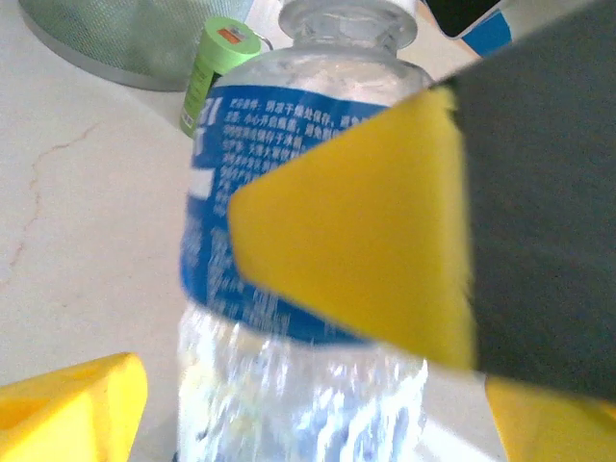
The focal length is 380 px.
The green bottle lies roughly 29 centimeters from the fingertips.
